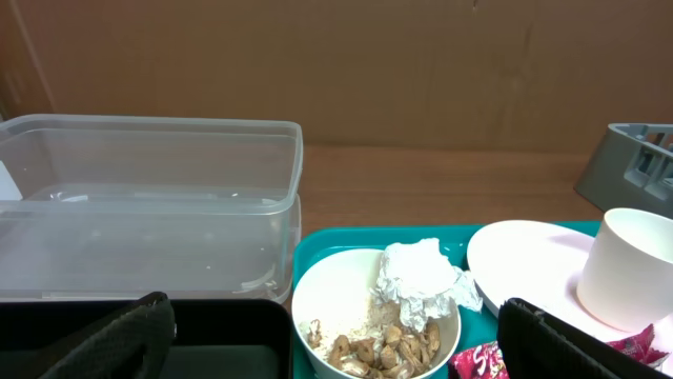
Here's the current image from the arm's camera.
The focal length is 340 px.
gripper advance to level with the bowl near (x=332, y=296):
0.15m
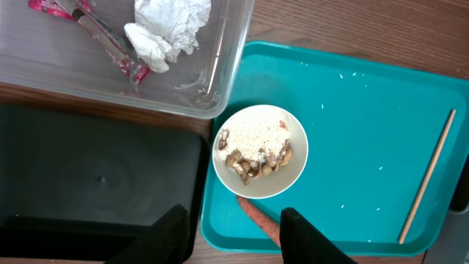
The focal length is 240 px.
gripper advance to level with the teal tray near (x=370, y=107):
0.26m
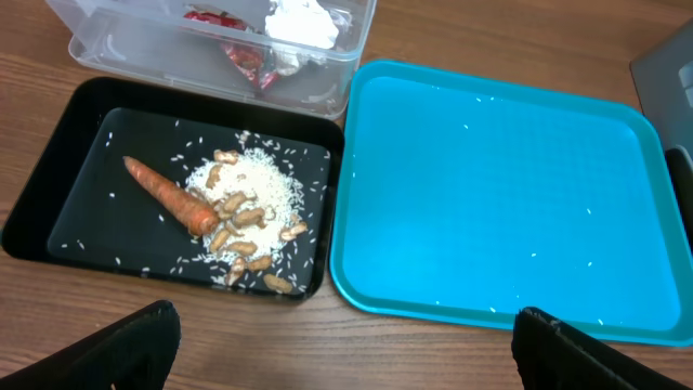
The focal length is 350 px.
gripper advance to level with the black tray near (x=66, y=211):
0.22m
